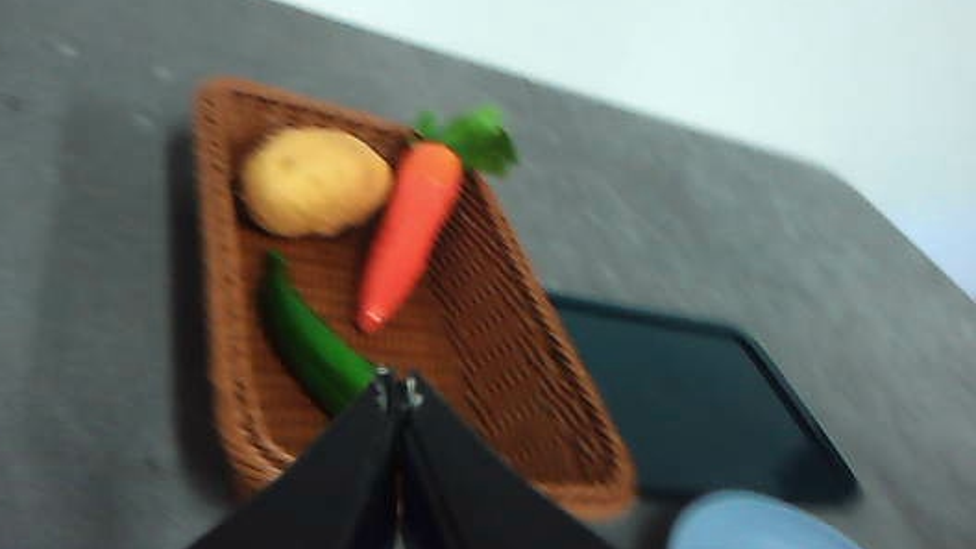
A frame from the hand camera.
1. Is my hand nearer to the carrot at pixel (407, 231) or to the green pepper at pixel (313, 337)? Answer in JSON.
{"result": "green pepper"}
